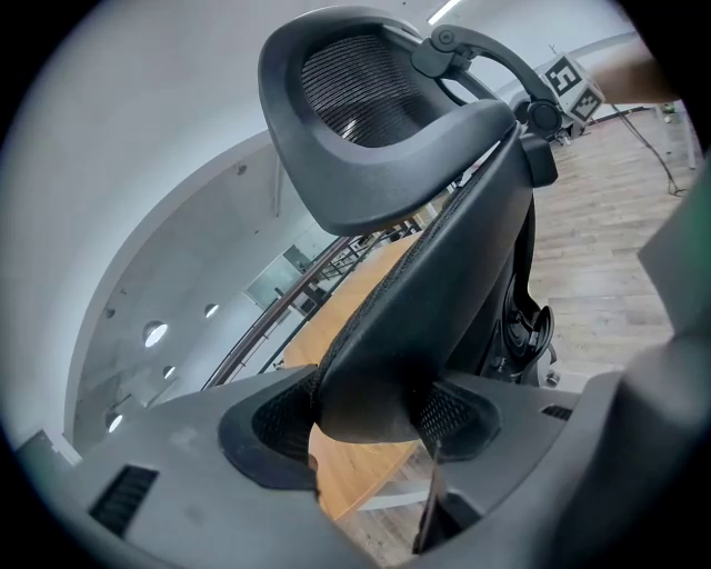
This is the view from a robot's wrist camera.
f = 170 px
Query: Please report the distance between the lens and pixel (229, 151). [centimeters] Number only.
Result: 95.3
